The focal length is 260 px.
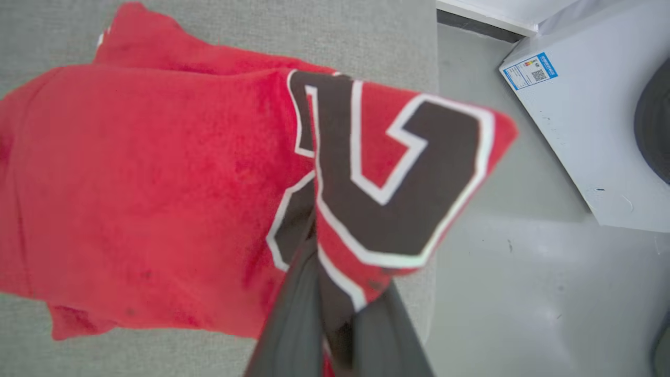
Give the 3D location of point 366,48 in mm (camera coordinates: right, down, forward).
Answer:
(25, -102, 190)

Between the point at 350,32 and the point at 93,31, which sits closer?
the point at 93,31

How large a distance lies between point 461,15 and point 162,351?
0.769 metres

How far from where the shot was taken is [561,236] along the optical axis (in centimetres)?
73.5

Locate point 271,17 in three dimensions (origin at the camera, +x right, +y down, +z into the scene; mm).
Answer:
(-40, -111, 166)

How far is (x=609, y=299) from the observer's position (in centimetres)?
80.3

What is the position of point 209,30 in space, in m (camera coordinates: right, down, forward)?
(-0.076, -0.095, 0.154)

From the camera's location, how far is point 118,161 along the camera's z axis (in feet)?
0.400

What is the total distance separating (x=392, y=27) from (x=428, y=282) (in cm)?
21.1

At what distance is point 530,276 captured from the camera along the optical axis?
0.700 meters

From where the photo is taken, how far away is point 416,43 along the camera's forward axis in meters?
0.207

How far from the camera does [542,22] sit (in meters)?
0.588

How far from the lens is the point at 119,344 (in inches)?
5.69

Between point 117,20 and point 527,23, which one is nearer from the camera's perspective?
point 117,20

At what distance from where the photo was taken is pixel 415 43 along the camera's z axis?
20.6 cm

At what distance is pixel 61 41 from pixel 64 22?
0.036 feet

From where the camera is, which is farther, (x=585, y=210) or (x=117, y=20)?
(x=585, y=210)

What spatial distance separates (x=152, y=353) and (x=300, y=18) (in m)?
0.235

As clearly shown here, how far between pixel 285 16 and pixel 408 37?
0.327 feet

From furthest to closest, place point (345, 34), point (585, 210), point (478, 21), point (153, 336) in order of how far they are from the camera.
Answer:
point (585, 210) > point (478, 21) > point (345, 34) > point (153, 336)

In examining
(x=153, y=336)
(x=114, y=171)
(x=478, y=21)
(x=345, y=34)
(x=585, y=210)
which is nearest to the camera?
(x=114, y=171)

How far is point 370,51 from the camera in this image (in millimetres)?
191

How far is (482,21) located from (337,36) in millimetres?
611
